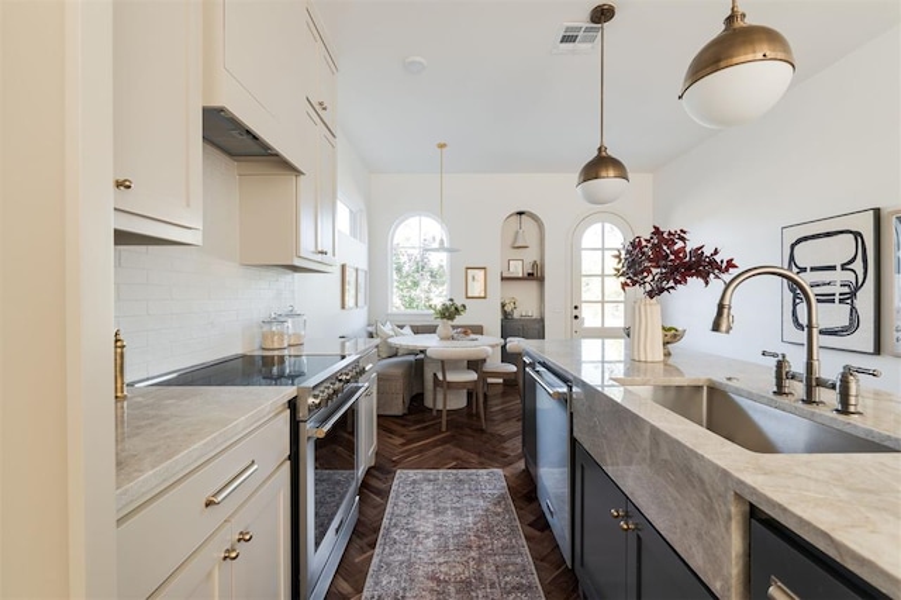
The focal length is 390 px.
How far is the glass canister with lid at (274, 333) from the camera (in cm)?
226.6
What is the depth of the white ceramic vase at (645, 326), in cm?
181.7
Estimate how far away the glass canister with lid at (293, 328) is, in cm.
240.7
